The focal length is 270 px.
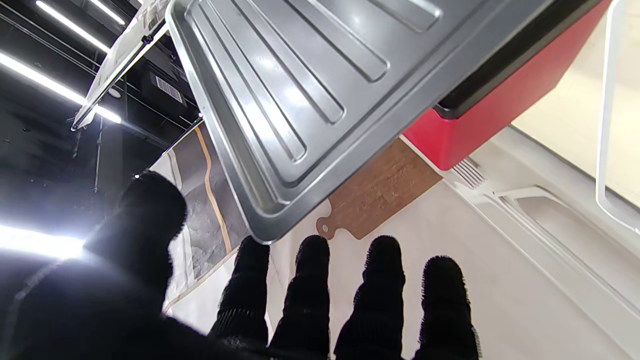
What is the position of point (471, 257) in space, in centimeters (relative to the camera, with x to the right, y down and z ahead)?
(30.3, 13.1, 49.8)

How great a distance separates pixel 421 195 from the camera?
0.568m

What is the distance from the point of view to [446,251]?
0.519 m

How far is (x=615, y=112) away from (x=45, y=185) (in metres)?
4.082

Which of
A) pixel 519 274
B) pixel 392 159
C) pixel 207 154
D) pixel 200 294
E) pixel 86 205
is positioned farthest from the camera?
pixel 86 205

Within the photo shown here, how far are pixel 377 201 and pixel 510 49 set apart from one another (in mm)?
415

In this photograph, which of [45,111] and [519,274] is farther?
[45,111]

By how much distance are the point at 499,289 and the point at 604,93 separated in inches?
14.69

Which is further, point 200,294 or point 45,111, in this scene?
point 45,111

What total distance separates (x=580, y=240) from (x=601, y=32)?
0.333m

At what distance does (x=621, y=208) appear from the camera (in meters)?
0.421

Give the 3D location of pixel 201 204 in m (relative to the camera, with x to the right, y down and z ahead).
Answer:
(-0.394, 0.071, 1.026)

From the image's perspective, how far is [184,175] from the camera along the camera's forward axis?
1156 millimetres

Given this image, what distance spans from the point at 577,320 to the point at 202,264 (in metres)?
0.919

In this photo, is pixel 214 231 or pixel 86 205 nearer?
pixel 214 231

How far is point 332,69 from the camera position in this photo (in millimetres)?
140

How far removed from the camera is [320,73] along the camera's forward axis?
0.472 ft

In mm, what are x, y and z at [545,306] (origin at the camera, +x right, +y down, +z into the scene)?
(391, 197, 439)

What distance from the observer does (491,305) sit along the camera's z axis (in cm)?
46.8

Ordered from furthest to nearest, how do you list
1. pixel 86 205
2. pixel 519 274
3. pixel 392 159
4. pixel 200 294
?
pixel 86 205
pixel 200 294
pixel 392 159
pixel 519 274

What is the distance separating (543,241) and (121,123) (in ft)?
13.264

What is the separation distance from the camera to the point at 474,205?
0.516 meters

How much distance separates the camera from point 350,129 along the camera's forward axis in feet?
0.435
